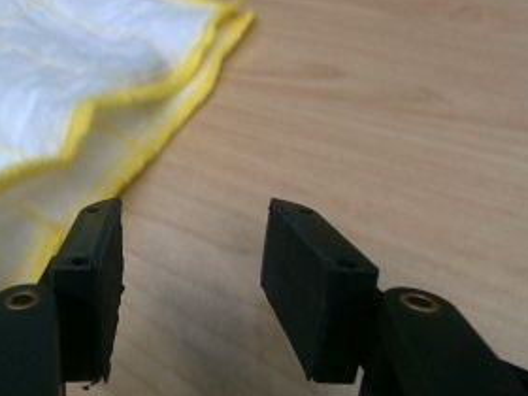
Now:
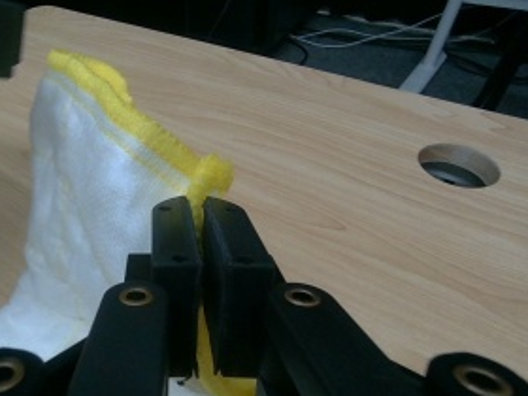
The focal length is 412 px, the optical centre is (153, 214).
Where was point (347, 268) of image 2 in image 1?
[248, 7]
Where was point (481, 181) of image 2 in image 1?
out of view
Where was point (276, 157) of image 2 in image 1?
out of view
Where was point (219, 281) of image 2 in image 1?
on the gripper
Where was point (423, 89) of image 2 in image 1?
out of view
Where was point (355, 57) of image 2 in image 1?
out of view
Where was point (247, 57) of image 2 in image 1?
out of view
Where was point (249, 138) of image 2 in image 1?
out of view
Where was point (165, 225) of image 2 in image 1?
on the gripper
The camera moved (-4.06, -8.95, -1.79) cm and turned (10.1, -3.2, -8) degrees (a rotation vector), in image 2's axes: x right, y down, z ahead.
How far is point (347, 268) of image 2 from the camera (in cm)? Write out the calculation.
Match in image 1: (248, 7)
Lens distortion: small
Without the rotation = (248, 7) rotated by (-10.1, 3.2, 8) degrees = (287, 104)
Disparity in y = 104 - 268 = -164 px
Pixels from centre = 104 - 214 = -110 px
Depth = (focal length × move down - pixels from centre × move ahead) / disparity = (412 × (-8.95) - (-110) × (-1.79)) / (-164) = (-3687.4 - 196.9) / (-164) = -3884.3 / (-164) = 23.7 cm
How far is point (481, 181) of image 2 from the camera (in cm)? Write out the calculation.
Match in image 1: out of view, so can't triangulate
Depth by eye ≈ 29.4 cm
